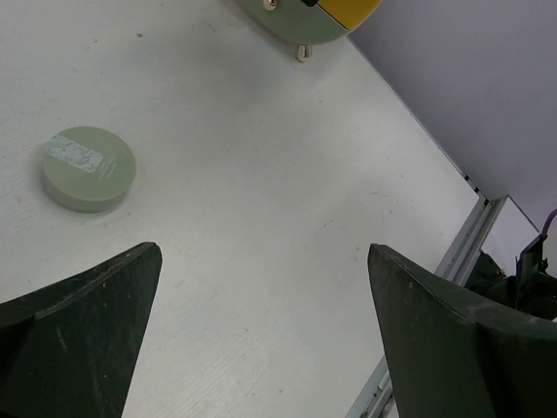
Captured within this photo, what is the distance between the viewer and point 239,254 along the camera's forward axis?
40.2 cm

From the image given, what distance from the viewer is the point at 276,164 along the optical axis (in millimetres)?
483

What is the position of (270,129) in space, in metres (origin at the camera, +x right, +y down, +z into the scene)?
(-0.011, -0.105, 0.505)

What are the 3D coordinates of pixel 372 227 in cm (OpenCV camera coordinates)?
(12.8, 2.5, 52.2)

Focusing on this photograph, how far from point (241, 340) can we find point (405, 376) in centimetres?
27.9

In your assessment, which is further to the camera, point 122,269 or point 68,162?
point 68,162

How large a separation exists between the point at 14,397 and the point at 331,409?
366 mm

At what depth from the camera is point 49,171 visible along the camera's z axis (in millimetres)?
315

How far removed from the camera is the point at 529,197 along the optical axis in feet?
2.363

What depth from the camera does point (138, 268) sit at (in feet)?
0.422

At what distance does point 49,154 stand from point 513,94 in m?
0.700

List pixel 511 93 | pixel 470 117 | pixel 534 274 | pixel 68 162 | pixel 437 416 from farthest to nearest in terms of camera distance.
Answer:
pixel 470 117
pixel 511 93
pixel 534 274
pixel 68 162
pixel 437 416

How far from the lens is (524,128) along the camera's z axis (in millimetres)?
666

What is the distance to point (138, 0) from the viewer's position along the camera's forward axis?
0.486 meters

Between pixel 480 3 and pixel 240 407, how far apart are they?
68.7cm

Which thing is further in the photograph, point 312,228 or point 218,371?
point 312,228

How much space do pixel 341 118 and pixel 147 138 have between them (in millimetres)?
307

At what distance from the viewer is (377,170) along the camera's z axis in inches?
22.90

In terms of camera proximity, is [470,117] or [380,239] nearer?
[380,239]

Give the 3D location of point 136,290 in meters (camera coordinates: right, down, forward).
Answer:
(-0.047, 0.027, 0.127)

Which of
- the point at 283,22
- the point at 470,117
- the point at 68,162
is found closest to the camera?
the point at 68,162

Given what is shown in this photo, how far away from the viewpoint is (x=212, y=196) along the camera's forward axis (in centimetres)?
41.8

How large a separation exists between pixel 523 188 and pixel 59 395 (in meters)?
0.819
